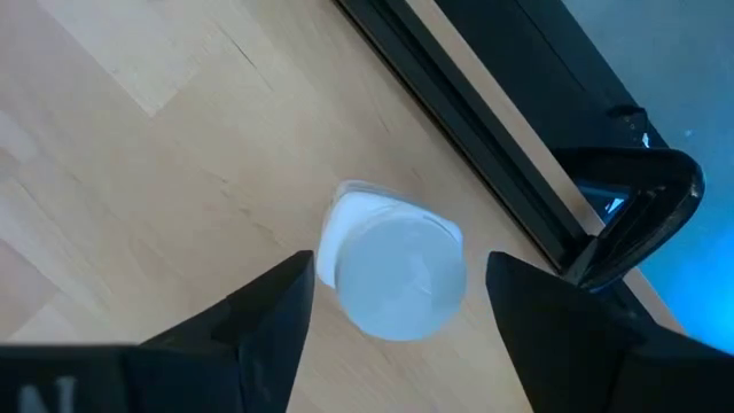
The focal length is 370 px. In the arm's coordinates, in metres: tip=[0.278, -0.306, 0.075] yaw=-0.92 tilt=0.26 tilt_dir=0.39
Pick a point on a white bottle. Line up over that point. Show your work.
White bottle: pixel (391, 263)
Where the gripper would land: (403, 267)
Gap right in the image ~ -0.004 m
Gap up in the image ~ 0.002 m
Image right, in the arm's axes = (cos(yaw), sin(yaw)) = (cos(-0.92), sin(-0.92)) = (0.606, -0.796)
Image up, in the arm's axes = (-sin(yaw), cos(yaw)) = (0.796, 0.606)
Move = gap right * image right + gap up * image up = -0.004 * (0.606, -0.796) + 0.002 * (0.796, 0.606) = (-0.001, 0.004) m
Goal = tip + move = (0.278, -0.306) + (-0.001, 0.004) = (0.277, -0.302) m
Length of the move = sqrt((-0.001)**2 + 0.004**2) = 0.004 m
Lined up to begin with (within 0.02 m)? 0.004 < 0.02, so yes
